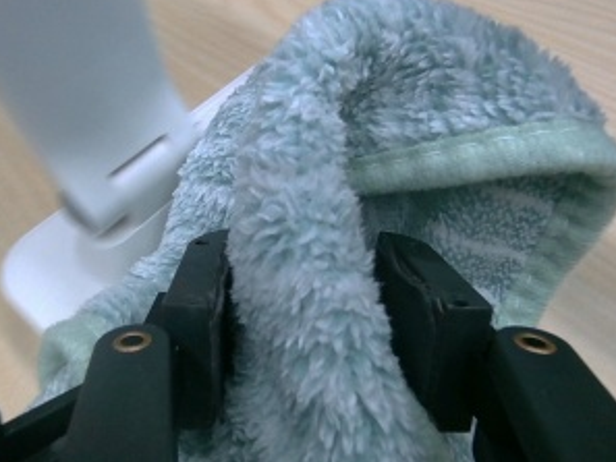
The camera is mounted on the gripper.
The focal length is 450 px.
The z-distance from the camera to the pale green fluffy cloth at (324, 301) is 7cm.
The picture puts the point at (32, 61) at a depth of 8cm.
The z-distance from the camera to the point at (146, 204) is 11cm.
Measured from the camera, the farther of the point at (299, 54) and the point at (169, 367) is the point at (299, 54).
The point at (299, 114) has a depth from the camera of 8cm.
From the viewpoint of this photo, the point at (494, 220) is 10cm away.
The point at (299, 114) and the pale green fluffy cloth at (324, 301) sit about 3cm from each other.
